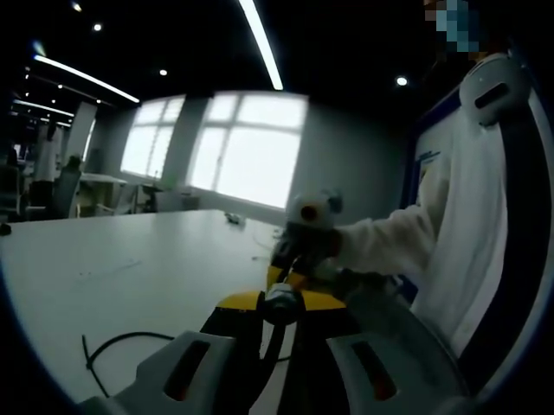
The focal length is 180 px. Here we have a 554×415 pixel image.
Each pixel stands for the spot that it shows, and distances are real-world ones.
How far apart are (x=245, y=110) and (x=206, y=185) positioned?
1.306 metres

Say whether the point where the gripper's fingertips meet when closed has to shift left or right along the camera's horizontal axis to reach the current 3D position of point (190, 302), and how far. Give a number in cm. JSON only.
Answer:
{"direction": "left", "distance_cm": 25.3}

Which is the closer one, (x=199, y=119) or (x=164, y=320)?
(x=164, y=320)

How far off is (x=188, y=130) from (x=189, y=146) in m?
0.314

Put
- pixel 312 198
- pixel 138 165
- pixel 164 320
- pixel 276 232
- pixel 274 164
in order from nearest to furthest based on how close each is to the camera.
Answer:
1. pixel 312 198
2. pixel 164 320
3. pixel 276 232
4. pixel 274 164
5. pixel 138 165

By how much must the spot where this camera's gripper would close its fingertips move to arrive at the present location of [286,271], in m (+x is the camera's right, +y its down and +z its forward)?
(0.007, 0.030, 0.133)

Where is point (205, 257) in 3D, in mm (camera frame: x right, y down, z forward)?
(-331, 216, 755)

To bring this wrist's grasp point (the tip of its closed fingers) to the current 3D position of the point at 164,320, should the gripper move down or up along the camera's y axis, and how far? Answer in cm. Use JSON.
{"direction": "down", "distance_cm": 20.4}

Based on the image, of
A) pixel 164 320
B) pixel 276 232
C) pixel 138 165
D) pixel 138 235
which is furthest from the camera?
pixel 138 165

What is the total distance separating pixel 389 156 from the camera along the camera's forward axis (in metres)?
2.136

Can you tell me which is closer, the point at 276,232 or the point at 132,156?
the point at 276,232

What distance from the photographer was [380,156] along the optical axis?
2.161 m

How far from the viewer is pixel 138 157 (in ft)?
9.251

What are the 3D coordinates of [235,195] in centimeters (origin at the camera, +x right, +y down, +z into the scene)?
(-62.6, -18.8, 257.7)

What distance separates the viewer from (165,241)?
770 mm

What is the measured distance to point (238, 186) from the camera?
8.411 feet

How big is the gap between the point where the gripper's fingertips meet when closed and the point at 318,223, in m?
0.169

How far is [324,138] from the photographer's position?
228.7 cm

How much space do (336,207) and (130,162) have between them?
168.82 inches

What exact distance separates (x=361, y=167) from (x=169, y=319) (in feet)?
8.098

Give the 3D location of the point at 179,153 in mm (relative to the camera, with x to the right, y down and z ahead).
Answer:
(-1666, -926, 2637)

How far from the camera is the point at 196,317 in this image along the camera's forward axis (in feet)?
1.206

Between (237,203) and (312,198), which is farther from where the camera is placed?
(237,203)

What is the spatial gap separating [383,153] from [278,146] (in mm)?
1468

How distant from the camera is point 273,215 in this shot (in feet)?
8.162

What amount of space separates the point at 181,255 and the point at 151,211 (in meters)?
2.465

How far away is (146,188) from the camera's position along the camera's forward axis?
7.871 ft
